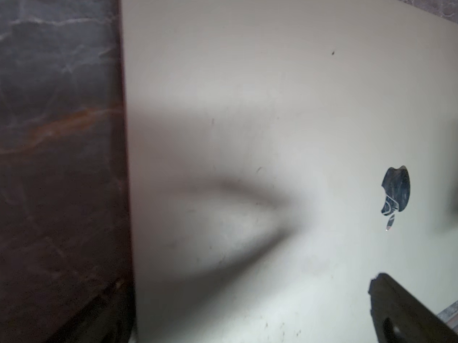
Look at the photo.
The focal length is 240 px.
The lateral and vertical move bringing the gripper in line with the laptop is 2.9 cm right and 5.4 cm up.
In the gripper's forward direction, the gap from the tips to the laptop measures 5.1 cm.
